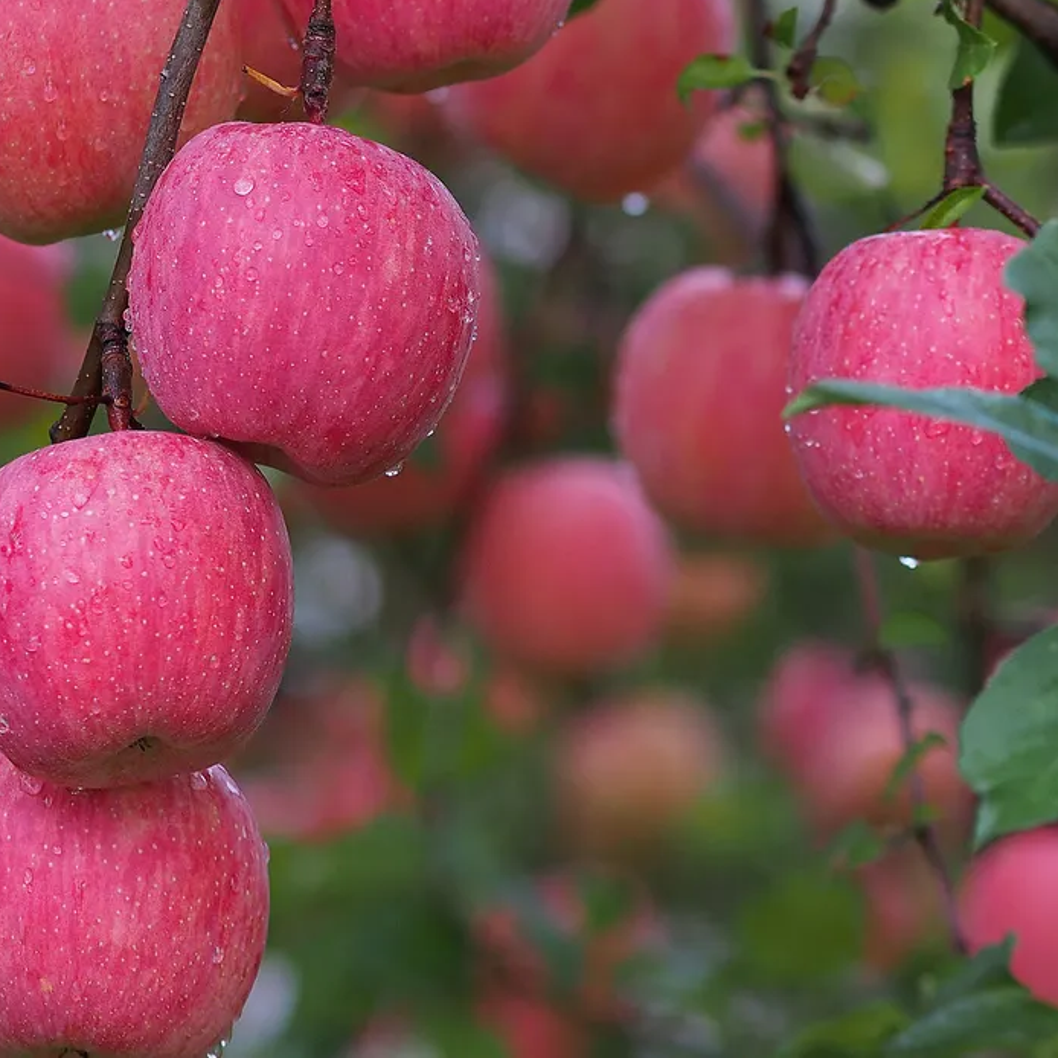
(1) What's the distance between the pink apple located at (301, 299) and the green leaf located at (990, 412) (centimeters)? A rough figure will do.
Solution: My estimate is 17 centimeters.
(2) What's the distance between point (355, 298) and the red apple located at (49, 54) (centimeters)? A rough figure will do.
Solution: My estimate is 12 centimeters.
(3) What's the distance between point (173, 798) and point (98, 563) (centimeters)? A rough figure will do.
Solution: My estimate is 8 centimeters.
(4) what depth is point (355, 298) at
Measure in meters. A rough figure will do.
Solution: That's 0.68 meters.
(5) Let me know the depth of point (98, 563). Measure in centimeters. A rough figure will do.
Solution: The depth is 66 centimeters.
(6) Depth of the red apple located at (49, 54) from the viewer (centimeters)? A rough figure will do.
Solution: Roughly 73 centimeters.
